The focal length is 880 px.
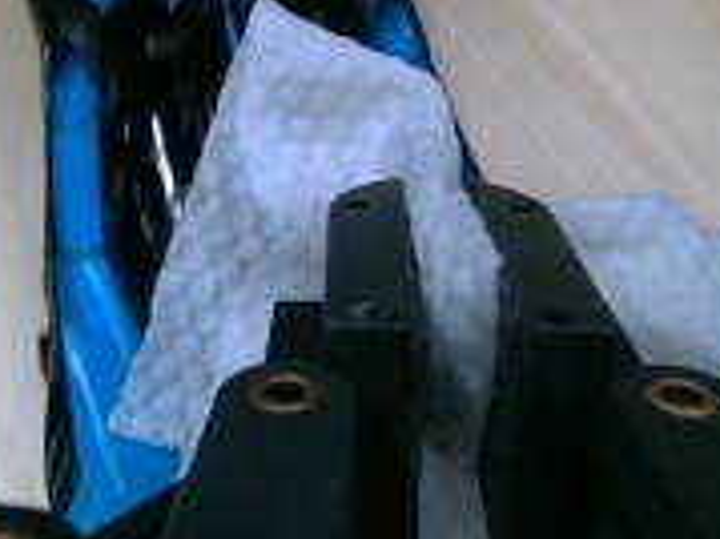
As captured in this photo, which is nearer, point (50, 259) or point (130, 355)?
point (130, 355)

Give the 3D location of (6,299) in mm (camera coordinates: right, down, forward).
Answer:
(-58, 5, 143)

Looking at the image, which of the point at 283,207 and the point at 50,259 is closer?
the point at 283,207

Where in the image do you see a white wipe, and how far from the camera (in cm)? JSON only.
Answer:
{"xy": [299, 170], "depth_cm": 9.4}

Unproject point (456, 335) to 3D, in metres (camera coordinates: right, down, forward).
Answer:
(0.009, 0.006, 0.080)

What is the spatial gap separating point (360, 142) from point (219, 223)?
1.8 cm

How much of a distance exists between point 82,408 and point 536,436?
48 mm

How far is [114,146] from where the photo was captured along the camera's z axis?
13.0 cm

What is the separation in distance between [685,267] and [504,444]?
0.096 feet

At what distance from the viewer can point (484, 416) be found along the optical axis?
8.1 cm

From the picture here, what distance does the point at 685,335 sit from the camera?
90mm

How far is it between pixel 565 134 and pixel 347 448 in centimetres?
11.2

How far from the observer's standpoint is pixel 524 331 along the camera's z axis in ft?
0.24

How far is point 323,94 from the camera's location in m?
0.10

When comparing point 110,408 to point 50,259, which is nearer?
point 110,408

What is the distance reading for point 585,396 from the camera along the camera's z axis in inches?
2.87

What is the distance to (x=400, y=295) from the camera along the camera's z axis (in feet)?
0.24

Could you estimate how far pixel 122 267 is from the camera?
4.67 inches
